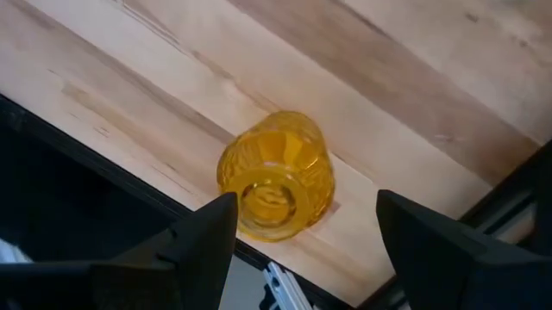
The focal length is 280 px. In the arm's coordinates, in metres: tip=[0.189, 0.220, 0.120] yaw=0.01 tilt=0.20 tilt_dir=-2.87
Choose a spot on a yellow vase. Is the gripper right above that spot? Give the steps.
Yellow vase: pixel (267, 186)
Where the gripper would land: (325, 116)
Offset right in the picture: about -0.024 m
Offset up in the picture: about -0.013 m
Picture right, in the arm's axes = (cos(yaw), sin(yaw)) = (cos(0.01), sin(0.01)) = (1.000, 0.010)
Picture up, in the arm's axes = (-sin(yaw), cos(yaw)) = (-0.010, 1.000)
Move = offset right * picture right + offset up * picture up = -0.024 * (1.000, 0.010) + (-0.013) * (-0.010, 1.000) = (-0.024, -0.013) m
Target = tip + move = (0.189, 0.220) + (-0.024, -0.013) = (0.165, 0.207) m
Length of the move = sqrt((-0.024)^2 + (-0.013)^2) = 0.027 m
Lined up (within 0.02 m)? 0.027 >= 0.02, so no
